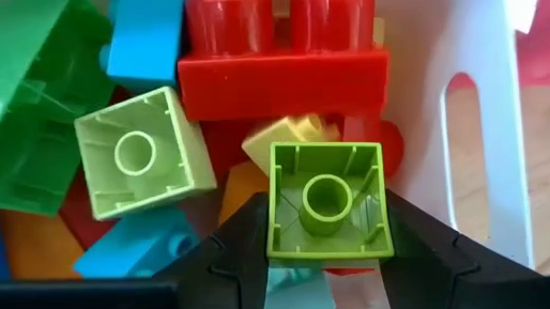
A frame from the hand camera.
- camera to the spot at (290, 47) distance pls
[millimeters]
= 110
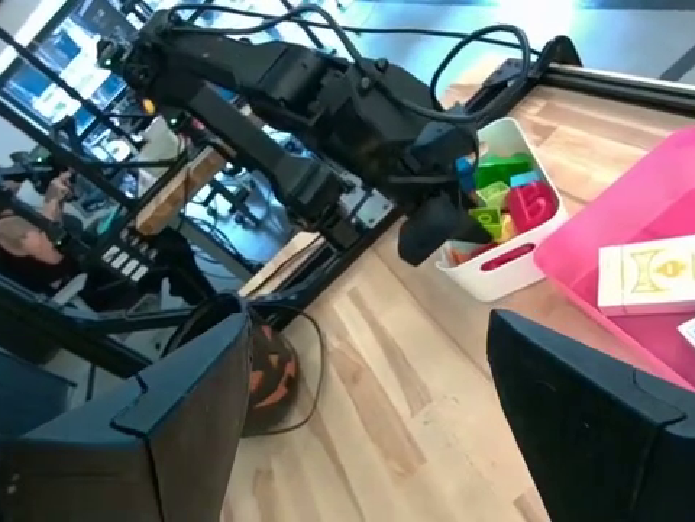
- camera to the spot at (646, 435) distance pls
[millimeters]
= 61
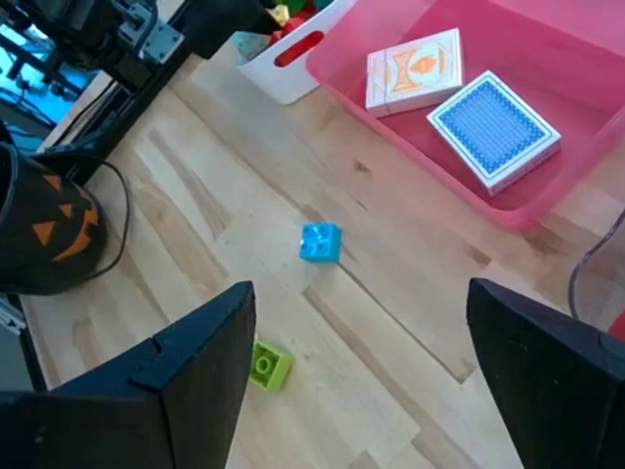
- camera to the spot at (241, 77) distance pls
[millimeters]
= 549
